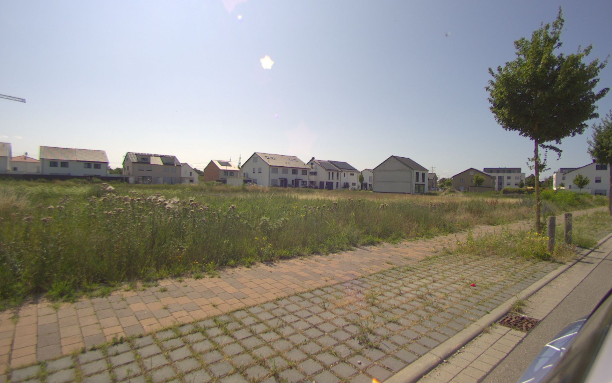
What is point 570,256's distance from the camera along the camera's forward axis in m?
6.88

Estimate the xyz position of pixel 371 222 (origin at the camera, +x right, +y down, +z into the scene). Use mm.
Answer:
(1847, 903, 8444)

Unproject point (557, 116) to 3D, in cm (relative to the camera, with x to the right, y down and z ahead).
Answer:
(655, -174, 810)

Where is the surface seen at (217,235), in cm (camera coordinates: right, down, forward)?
(-148, 81, 556)

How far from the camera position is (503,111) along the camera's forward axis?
8.88 metres

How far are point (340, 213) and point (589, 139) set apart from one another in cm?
2005

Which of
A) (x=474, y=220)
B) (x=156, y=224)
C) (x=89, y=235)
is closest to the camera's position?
(x=89, y=235)

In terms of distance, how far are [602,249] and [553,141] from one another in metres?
2.94

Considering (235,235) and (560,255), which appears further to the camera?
(560,255)

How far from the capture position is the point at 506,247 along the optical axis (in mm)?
7573

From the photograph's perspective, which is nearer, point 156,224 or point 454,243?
point 156,224

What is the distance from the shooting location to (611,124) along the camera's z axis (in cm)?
1880

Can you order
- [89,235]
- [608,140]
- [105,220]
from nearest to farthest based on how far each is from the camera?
1. [89,235]
2. [105,220]
3. [608,140]

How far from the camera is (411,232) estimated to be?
29.4ft

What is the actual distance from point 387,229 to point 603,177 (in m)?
92.7

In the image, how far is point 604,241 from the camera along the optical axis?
952 cm

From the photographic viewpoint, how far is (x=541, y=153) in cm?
854

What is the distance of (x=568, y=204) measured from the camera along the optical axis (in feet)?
73.2

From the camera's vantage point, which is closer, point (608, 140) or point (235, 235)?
point (235, 235)

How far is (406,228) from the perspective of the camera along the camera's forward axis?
917cm

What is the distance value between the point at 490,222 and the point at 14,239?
1416 centimetres

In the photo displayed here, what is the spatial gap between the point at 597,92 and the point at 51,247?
463 inches

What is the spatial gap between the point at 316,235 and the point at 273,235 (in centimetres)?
112
